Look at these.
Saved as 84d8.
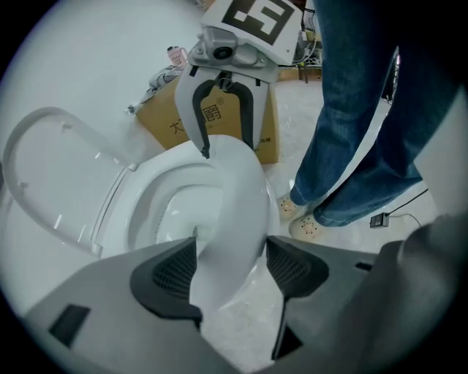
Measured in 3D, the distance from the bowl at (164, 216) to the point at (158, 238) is 8.7 cm.
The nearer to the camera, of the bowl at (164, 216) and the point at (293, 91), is the bowl at (164, 216).
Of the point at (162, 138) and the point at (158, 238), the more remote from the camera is the point at (162, 138).
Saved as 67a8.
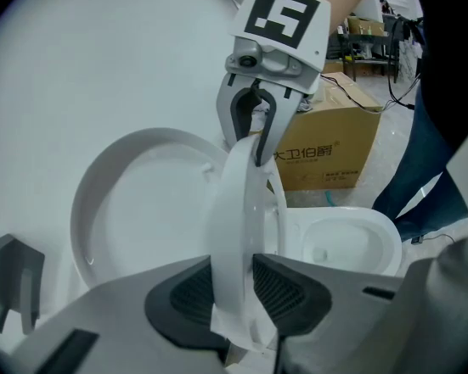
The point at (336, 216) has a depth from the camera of 41.0 cm.
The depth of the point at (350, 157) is 56.7 cm.
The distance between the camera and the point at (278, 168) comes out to 80.8 cm.
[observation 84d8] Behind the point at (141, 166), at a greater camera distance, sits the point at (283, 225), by 12.5 cm.
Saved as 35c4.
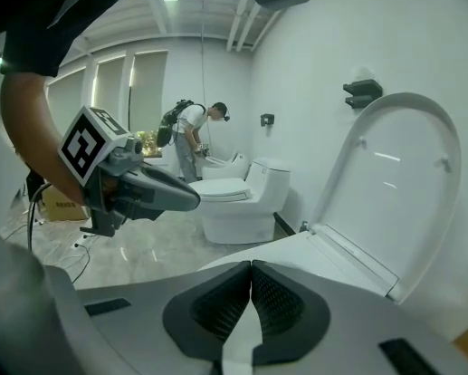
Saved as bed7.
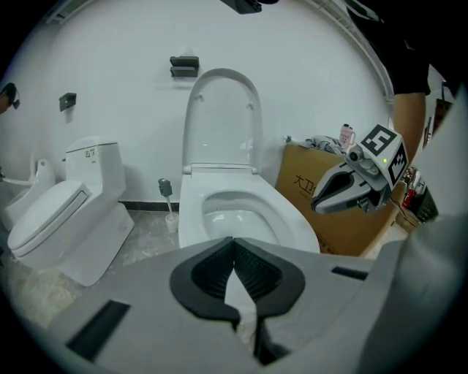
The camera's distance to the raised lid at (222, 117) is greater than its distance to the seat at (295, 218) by 20.2 cm.
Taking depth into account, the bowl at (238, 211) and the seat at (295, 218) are 27.5 cm apart.
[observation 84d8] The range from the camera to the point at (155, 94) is 40.8 cm.
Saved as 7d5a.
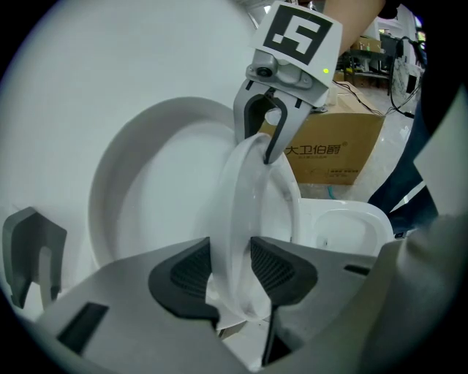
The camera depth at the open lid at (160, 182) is 10.9 cm.
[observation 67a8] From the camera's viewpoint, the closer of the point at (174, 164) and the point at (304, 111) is the point at (174, 164).
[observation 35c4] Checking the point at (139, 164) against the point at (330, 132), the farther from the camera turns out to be the point at (330, 132).
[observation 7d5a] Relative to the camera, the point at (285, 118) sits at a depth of 11.8 cm.
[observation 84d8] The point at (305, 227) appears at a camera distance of 39.0 cm.
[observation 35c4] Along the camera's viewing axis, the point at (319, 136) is 76.6 cm out.
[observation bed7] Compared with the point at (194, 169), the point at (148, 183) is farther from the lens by 26.5 cm.
